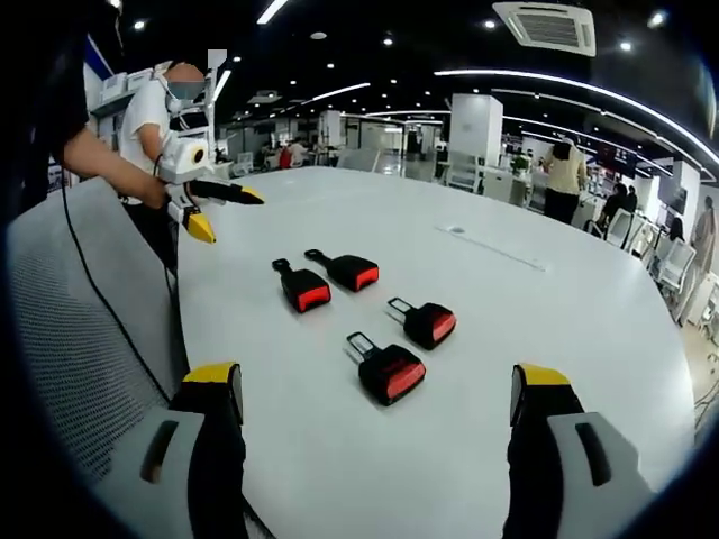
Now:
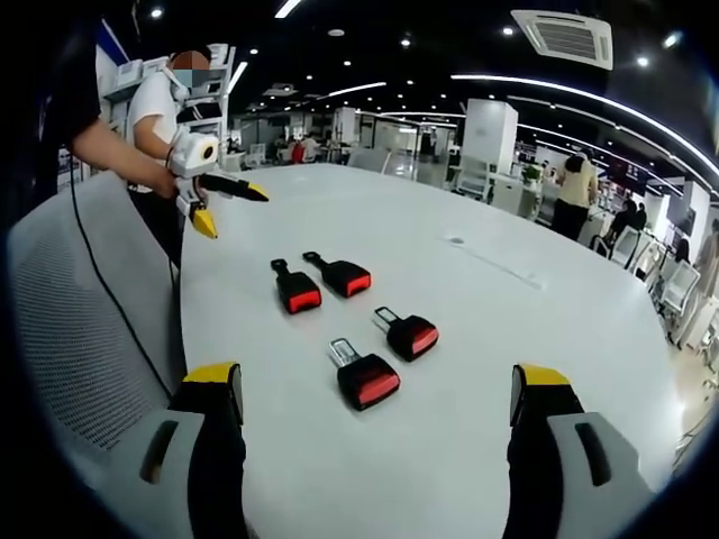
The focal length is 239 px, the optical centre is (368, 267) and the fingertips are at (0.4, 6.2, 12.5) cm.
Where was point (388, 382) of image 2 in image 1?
[414, 372]
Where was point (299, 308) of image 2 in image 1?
[308, 305]
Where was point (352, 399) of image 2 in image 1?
[377, 393]
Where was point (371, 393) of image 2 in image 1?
[398, 385]
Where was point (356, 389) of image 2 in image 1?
[385, 382]
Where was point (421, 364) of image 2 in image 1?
[443, 351]
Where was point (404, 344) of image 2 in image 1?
[423, 332]
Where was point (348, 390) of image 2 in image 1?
[374, 384]
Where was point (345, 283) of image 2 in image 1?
[354, 277]
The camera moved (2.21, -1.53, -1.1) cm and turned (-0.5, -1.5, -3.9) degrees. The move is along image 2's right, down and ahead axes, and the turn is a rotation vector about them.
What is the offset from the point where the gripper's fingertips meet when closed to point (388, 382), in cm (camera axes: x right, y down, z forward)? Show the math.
In image 1: (414, 372)
Lens distortion: too large to triangulate
Depth: about 21.9 cm
Right of the camera: about 2.0 cm
Down from the camera: about 11.6 cm
From the fingertips = (right, down, depth) - fingertips = (2.0, 11.6, 21.9) - (0.4, 6.2, 12.5) = (1.6, 5.4, 9.4) cm
Is that point where the fingertips would close? no
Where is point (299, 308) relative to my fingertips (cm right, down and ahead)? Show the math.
In image 1: (308, 305)
Lens distortion: too large to triangulate
Depth: about 32.7 cm
Right of the camera: about -9.8 cm
Down from the camera: about 5.9 cm
From the fingertips = (right, down, depth) - fingertips = (-9.8, 5.9, 32.7) - (0.4, 6.2, 12.5) = (-10.2, -0.3, 20.2) cm
Is that point where the fingertips would close? no
